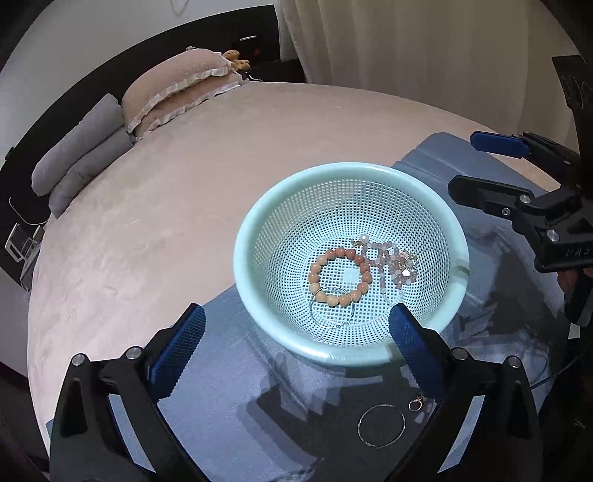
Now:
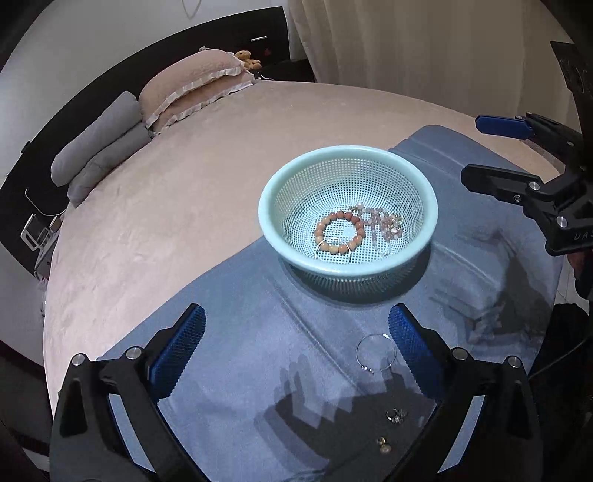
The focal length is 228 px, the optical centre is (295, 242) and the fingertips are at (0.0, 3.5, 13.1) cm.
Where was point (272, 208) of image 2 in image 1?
[257, 241]
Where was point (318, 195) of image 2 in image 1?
[313, 225]
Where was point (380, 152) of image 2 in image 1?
[389, 172]
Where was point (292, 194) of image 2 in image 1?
[282, 223]
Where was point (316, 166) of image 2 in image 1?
[310, 189]
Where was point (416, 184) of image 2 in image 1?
[432, 211]
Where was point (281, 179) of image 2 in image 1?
[268, 206]
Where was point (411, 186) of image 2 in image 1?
[426, 213]
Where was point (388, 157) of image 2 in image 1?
[397, 177]
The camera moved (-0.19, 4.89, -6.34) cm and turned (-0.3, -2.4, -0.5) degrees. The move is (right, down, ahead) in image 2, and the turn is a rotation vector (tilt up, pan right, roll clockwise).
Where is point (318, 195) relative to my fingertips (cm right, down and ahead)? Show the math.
Same point in image 1: (313, 225)
Lens distortion: small
Corrected for the turn = (313, 225) rotated by (0.3, 2.4, 0.5) degrees = (323, 224)
Parallax in y = 224 - 195 = 29 px
Pixels from centre = 224 - 242 = -18 px
Depth = (focal length * move down - pixels from centre * move ahead) / parallax = (228 * 4.89 - (-18) * (-6.34)) / 29 = (1114.92 - 114.12) / 29 = 1000.8 / 29 = 34.5 cm
Right of the camera = (x - centre x) * depth / focal length = (318 - 295) * 34.5 / 228 = 3.5 cm
Down from the camera = (y - centre y) * depth / focal length = (195 - 242) * 34.5 / 228 = -7.1 cm
From the fingertips = (right, down, depth) - fingertips = (3.5, -7.1, 34.5) - (0.0, 3.5, 13.1) = (3.5, -10.6, 21.4) cm
Between the fingers? no
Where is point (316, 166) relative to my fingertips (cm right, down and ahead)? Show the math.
Same point in image 1: (310, 189)
Lens distortion: too large to triangulate
Depth by eye ~ 31.8 cm
Right of the camera ~ 3.0 cm
Down from the camera ~ -10.9 cm
From the fingertips = (right, down, depth) - fingertips = (3.0, -10.9, 31.8) - (0.0, 3.5, 13.1) = (3.0, -14.4, 18.7) cm
Between the fingers? no
